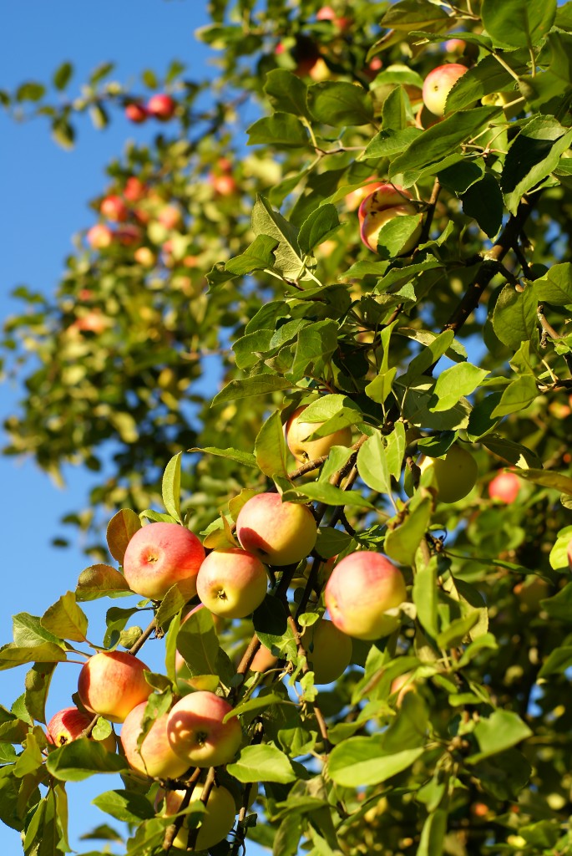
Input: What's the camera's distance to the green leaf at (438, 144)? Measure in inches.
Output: 42.4 inches
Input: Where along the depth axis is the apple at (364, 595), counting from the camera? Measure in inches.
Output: 36.5 inches
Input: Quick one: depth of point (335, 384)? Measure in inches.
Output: 44.7 inches
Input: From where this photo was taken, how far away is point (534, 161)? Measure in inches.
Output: 42.9 inches
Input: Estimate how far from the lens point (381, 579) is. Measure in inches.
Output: 36.5 inches
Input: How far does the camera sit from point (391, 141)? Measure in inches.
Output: 45.7 inches
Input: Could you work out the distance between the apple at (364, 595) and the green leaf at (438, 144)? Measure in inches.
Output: 15.4 inches
